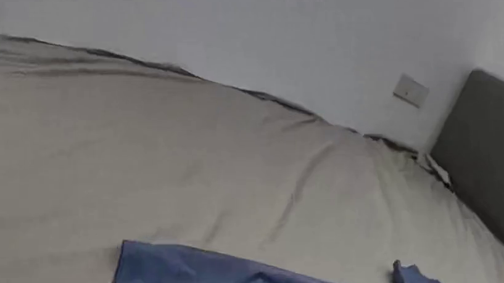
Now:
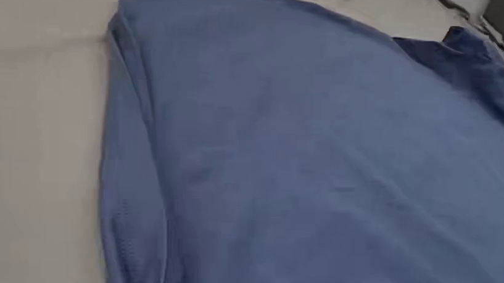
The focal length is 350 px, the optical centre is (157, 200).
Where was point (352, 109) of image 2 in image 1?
out of view
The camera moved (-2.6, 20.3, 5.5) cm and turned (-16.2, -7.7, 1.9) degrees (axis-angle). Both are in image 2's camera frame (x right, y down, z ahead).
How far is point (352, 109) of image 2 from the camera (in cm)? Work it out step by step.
Same point in image 1: out of view, so can't triangulate
Depth ≈ 24.1 cm
